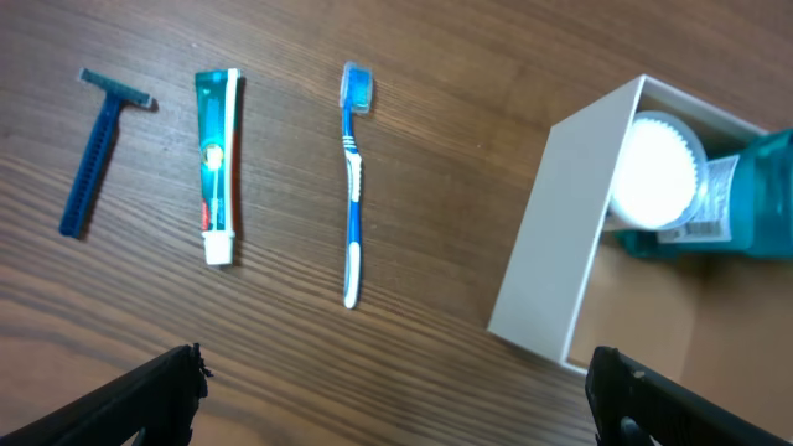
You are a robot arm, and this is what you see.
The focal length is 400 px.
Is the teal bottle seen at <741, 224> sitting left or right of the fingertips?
right

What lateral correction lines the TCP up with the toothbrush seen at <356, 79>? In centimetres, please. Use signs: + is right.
-3

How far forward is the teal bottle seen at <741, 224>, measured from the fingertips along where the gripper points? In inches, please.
6

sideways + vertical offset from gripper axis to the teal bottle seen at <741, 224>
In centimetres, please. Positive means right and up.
(21, -4)

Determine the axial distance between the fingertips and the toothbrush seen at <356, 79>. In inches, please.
10

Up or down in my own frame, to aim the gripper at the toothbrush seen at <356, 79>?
up

